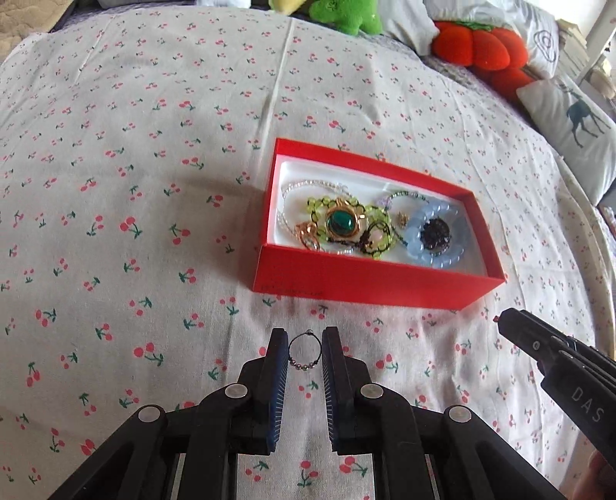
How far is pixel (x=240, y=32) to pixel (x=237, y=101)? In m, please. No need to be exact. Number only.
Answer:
0.17
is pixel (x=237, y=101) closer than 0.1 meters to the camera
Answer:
No.
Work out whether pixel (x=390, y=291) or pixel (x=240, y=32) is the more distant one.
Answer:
pixel (x=240, y=32)
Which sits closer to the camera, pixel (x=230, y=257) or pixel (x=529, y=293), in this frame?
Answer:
pixel (x=230, y=257)
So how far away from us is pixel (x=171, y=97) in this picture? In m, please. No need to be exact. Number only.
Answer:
0.24
